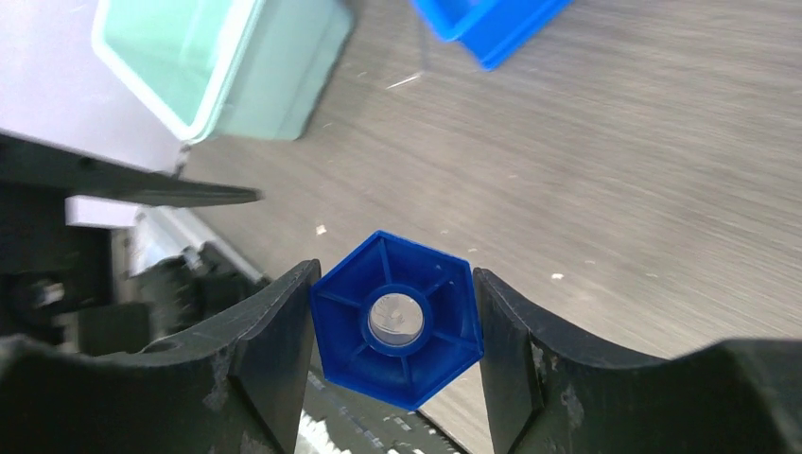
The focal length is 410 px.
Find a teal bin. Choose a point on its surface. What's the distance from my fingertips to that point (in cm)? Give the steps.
Where the fingertips would meet: at (394, 274), depth ≈ 14.9 cm
Teal bin: at (224, 61), depth ≈ 37.1 cm
Ahead = object depth − fingertip depth = 37.1 − 14.9 = 22.2 cm
Right of the fingertips ≈ -16.0 cm
Down from the fingertips ≈ -16.9 cm
Straight-line distance = √(ahead² + right² + down²) = √(22.2² + (-16.0)² + (-16.9)²) = 32.2 cm
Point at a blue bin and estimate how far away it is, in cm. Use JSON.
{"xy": [491, 24], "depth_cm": 32.3}
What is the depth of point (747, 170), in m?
0.284
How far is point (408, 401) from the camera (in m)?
0.126
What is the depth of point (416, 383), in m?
0.128
